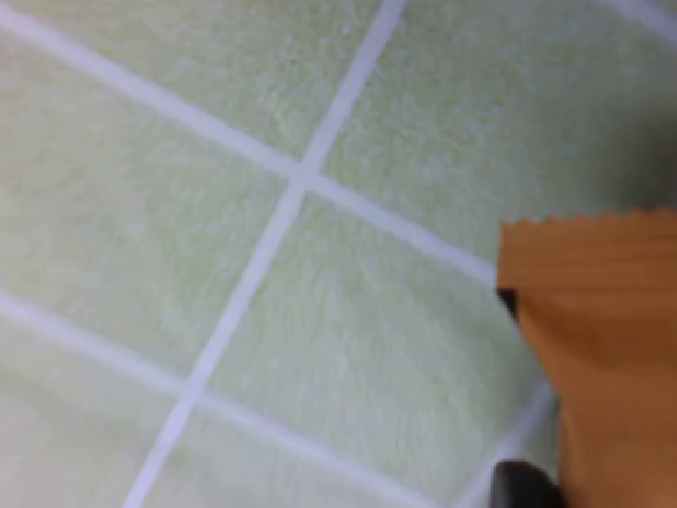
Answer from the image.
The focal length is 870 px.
At which pixel can you see an orange snack packet, and how far away, in cm?
(676, 407), 9.4cm
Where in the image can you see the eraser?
I don't see any eraser in this image.
